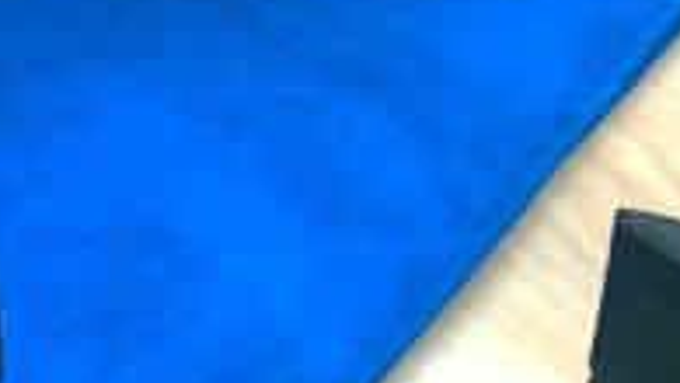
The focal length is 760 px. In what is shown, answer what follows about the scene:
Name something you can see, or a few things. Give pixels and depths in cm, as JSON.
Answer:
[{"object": "cloth", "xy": [228, 109], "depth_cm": 18.1}]

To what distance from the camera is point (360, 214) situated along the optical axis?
167 mm

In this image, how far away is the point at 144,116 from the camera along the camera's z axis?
178 millimetres

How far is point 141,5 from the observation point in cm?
19.9

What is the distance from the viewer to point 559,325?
0.16m

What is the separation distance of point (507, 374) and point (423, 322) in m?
0.02

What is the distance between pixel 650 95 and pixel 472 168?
5.6 cm

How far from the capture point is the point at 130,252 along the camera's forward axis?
0.517 ft

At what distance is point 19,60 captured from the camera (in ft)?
0.61

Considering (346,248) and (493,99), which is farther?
(493,99)

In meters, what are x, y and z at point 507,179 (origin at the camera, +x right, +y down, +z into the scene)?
(0.036, -0.003, 0.174)

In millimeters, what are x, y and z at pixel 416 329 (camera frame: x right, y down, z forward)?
(15, 27, 154)

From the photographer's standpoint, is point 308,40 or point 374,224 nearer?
point 374,224

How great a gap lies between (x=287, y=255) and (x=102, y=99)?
63 mm

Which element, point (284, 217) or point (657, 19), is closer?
point (284, 217)

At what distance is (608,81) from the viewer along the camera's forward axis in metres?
0.19

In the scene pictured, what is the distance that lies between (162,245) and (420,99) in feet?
0.23

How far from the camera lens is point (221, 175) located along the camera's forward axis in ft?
0.56
